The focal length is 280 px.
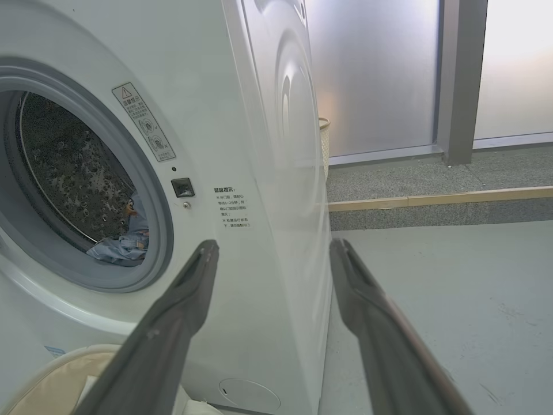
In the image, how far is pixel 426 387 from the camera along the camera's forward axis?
0.188ft

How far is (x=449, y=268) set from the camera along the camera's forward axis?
810 millimetres

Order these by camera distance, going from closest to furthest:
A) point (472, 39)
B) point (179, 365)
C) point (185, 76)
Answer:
point (179, 365), point (185, 76), point (472, 39)

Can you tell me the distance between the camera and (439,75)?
1034 mm

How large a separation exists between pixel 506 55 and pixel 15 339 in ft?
5.33

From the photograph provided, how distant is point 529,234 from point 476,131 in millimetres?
451

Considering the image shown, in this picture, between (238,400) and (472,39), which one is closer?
(238,400)

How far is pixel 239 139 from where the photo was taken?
26.4cm

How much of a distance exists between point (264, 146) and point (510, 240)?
94.7 centimetres

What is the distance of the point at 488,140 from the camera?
110.8 cm

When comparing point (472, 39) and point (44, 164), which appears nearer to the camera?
point (44, 164)

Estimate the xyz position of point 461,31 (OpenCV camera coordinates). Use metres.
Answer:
(0.589, -0.561, 0.881)

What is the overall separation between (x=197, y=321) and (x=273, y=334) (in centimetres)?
33.7

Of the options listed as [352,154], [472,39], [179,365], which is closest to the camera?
[179,365]

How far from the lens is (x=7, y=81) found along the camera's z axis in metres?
0.31

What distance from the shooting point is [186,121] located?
26.1 centimetres

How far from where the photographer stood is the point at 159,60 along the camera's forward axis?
0.798ft

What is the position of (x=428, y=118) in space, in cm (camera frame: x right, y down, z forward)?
(60.2, -35.3, 111.9)

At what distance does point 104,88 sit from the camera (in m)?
0.28

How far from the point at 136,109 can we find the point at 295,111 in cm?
21.2

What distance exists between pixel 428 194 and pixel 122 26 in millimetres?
973

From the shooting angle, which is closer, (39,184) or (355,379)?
(39,184)

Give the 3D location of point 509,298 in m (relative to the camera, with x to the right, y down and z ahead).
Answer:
(0.573, 0.223, 0.686)
